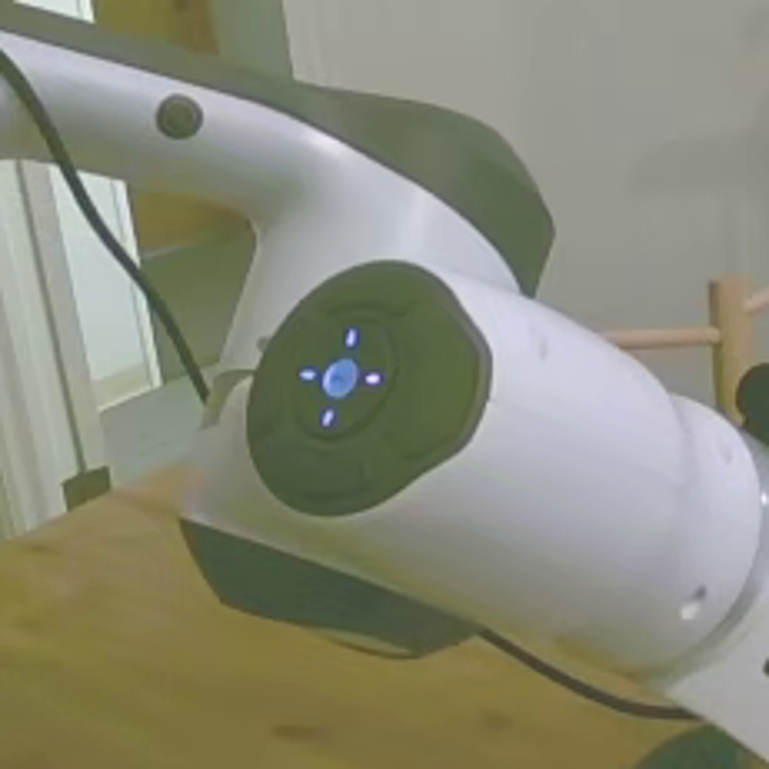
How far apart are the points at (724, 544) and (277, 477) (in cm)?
12.9
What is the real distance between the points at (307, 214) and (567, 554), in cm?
15.0
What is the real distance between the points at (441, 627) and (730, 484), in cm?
9.4
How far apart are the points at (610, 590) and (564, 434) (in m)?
0.054
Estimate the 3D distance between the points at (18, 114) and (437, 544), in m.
0.185
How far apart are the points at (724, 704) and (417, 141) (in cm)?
19.6
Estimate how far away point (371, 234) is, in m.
0.413
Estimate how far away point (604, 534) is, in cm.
33.2
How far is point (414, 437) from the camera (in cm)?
30.5
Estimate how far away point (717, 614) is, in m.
0.368
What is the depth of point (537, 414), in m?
0.315
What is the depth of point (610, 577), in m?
0.340
